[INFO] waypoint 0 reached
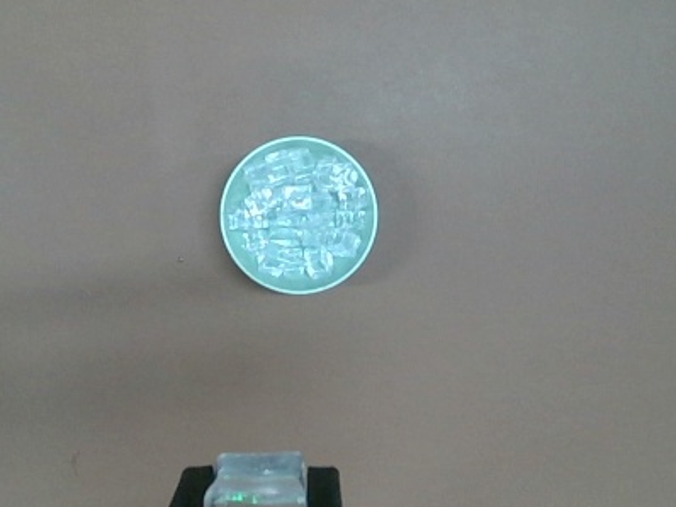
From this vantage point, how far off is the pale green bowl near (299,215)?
~577mm
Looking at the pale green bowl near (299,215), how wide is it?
~136mm
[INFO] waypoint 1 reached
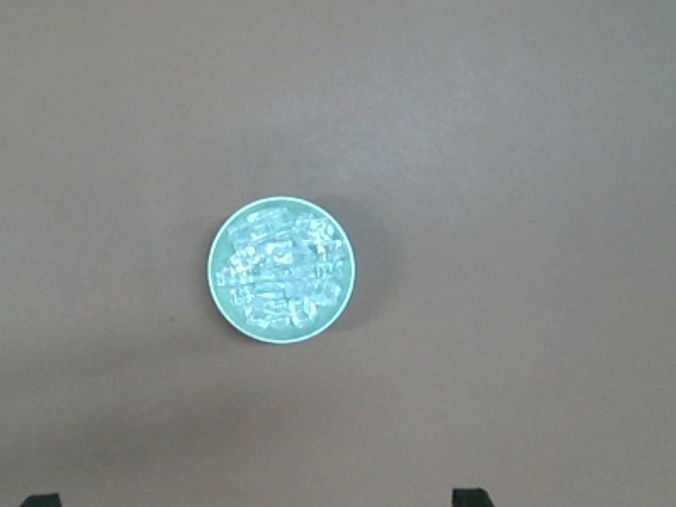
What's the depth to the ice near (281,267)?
~618mm
